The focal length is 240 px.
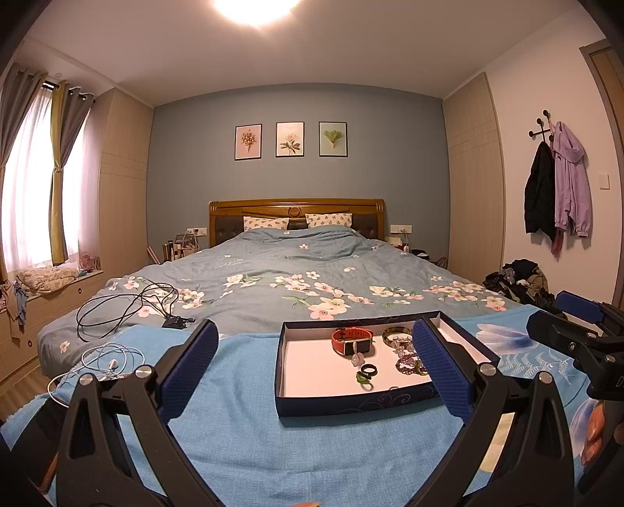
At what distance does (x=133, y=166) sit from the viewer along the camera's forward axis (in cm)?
201.6

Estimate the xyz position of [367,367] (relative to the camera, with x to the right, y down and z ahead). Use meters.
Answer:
(0.074, 0.163, 0.305)

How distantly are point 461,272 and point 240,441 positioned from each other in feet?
8.774

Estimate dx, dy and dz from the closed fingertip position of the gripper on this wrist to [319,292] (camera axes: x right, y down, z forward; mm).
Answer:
(16, 98, 649)

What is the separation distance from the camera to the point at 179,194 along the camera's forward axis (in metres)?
2.357

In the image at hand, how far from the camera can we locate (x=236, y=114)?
2248 mm

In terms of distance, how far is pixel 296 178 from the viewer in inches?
93.50

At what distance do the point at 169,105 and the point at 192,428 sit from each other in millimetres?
3307

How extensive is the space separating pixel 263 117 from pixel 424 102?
6.284ft

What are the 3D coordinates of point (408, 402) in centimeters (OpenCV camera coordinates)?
(10.8, 17.5, 22.4)

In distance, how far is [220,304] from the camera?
66.8 cm

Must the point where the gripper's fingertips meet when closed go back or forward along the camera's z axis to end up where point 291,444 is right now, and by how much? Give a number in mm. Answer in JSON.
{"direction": "forward", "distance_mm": 46}

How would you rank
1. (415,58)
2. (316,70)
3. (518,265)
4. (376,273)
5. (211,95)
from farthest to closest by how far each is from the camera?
(211,95)
(316,70)
(415,58)
(518,265)
(376,273)

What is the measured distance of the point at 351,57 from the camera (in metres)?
1.700

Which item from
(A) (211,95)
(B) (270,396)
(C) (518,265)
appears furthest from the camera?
(A) (211,95)

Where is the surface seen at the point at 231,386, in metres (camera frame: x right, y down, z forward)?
(-0.105, 0.171, 0.258)

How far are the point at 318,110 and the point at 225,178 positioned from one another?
1234 millimetres

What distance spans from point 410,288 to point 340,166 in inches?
68.98

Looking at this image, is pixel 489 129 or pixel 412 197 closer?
pixel 489 129

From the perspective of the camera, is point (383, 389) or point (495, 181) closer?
point (383, 389)

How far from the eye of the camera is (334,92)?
2241mm

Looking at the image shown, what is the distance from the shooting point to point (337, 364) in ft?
1.043

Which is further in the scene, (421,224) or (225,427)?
(421,224)

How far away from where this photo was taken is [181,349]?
81 millimetres

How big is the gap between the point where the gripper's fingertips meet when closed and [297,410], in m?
0.159

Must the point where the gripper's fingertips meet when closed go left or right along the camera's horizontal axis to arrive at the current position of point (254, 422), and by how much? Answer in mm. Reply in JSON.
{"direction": "left", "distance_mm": 64}

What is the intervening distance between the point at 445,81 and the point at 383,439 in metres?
2.949
